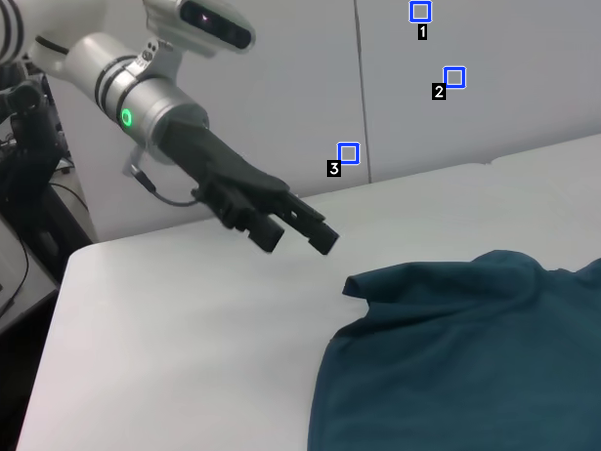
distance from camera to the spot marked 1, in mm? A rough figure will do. Roughly 760 millimeters.
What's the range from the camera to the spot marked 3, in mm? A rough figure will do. The camera is 829 millimeters from the spot marked 3.
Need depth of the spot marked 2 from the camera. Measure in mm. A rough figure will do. The spot marked 2 sits about 812 millimeters away.
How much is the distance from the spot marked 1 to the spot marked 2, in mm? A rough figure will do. Around 105 millimeters, point to point.
